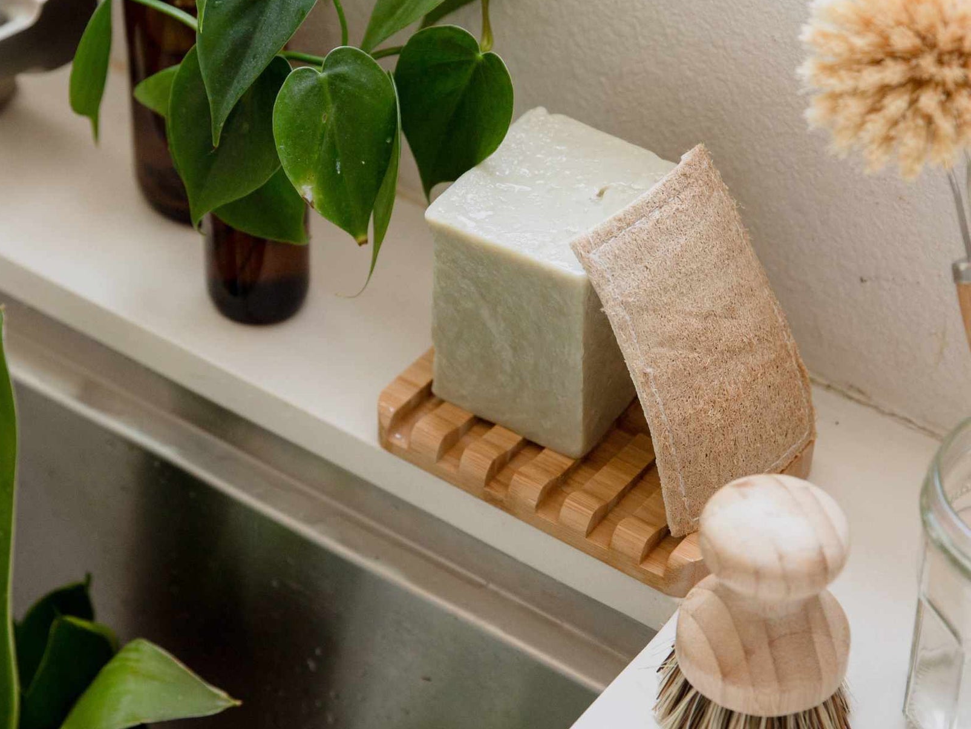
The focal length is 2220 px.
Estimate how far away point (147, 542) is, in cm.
83.7
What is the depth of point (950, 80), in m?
0.567
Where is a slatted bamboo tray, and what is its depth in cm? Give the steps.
Position in the image: (552, 479)
Edge pixels: (379, 404), (700, 550)
Size in pixels = sqrt((700 - 379)^2 + (550 - 404)^2) = 353 px
True size ≈ 11.6 cm
Depth = focal length * true size / size in pixels = 2220 * 11.6 / 353 = 73.0 cm
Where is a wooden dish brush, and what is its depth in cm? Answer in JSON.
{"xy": [761, 634], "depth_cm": 59.6}
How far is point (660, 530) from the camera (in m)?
0.710
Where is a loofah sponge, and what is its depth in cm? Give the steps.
Position in the image: (702, 337)
Edge pixels: (659, 182), (737, 475)
Size in pixels = sqrt((737 - 659)^2 + (475 - 182)^2) = 303 px
True size ≈ 9.4 cm
Depth = focal length * true size / size in pixels = 2220 * 9.4 / 303 = 68.9 cm
